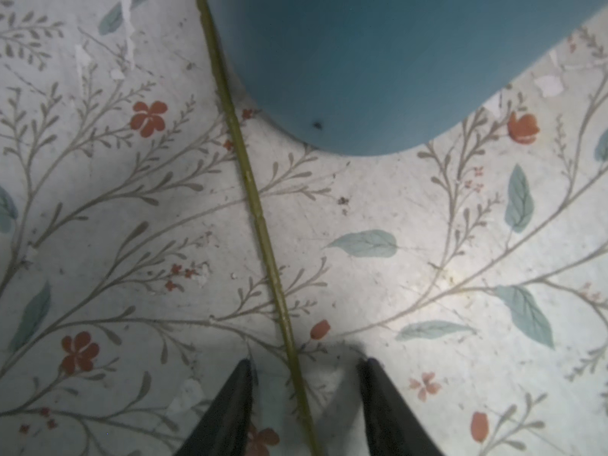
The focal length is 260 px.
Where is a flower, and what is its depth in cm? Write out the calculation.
Location: (155, 122)
Edges: (132, 116), (164, 121)
Span in the image = √((164 - 132)² + (121 - 116)²) = 32 px
Actual span ≈ 1.2 cm
Distance = focal length · actual span / span in the image = 260 · 1.2 / 32 = 9.8 cm
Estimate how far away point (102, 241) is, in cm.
9.8
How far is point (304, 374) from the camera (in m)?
0.10
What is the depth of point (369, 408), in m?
0.08
